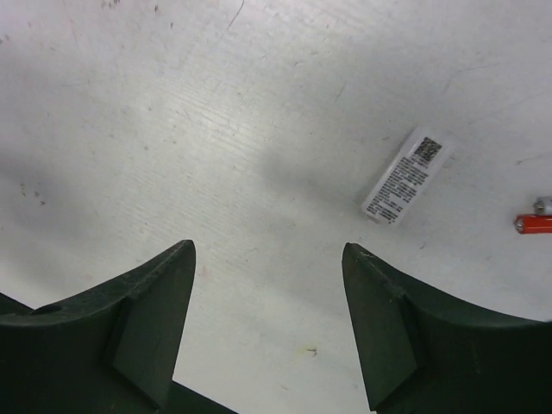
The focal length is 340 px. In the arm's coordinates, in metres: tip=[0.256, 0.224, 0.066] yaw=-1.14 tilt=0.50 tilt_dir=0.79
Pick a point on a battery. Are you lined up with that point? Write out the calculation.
Battery: pixel (528, 223)
Where the gripper would land: (289, 194)
Offset right in the image ≈ 0.132 m
Offset up in the image ≈ -0.003 m
Image right, in the arm's axes = (cos(yaw), sin(yaw)) = (cos(-1.14), sin(-1.14)) = (0.418, -0.909)
Image up, in the arm's axes = (-sin(yaw), cos(yaw)) = (0.909, 0.418)
Move = offset right · image right + offset up · image up = 0.132 · (0.418, -0.909) + (-0.003) · (0.909, 0.418) = (0.052, -0.121) m
Goal = tip + move = (0.256, 0.224) + (0.052, -0.121) = (0.308, 0.103) m
Length of the move = √(0.052² + (-0.121)²) = 0.132 m
Lined up (within 0.02 m)? 0.132 ≥ 0.02, so no
